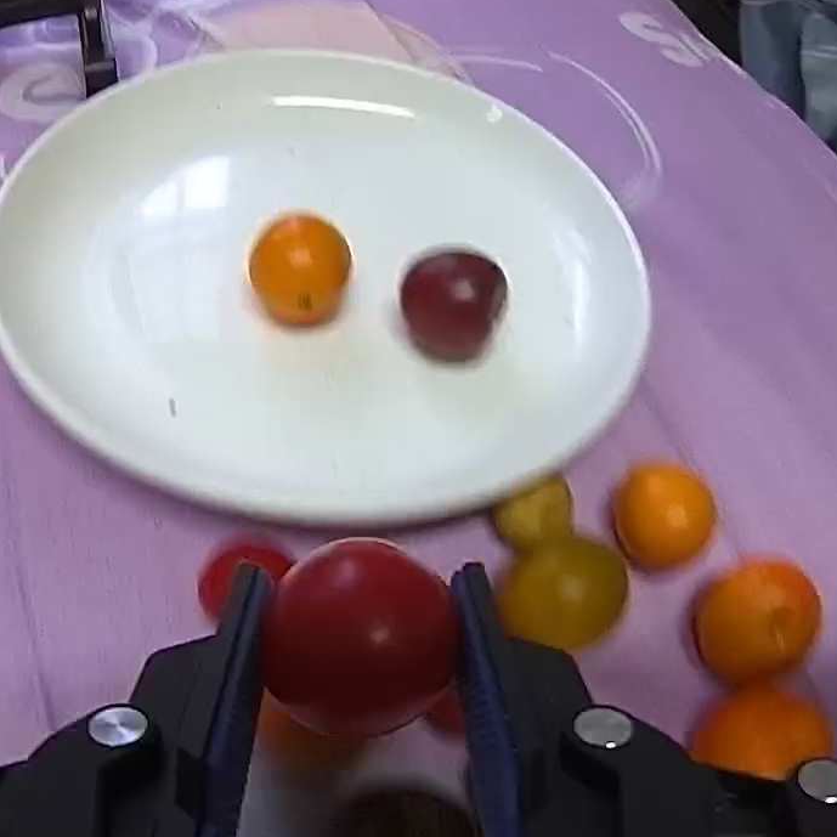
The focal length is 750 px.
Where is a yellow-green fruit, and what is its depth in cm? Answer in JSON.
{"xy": [561, 592], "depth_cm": 20.2}
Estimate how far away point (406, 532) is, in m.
0.24
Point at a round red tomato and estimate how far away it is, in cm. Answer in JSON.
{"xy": [361, 635], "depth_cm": 10.2}
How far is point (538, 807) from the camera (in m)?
0.07
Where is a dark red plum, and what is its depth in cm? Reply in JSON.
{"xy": [453, 303], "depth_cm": 25.2}
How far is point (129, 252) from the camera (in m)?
0.29
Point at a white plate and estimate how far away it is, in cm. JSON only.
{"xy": [124, 382], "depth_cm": 24.8}
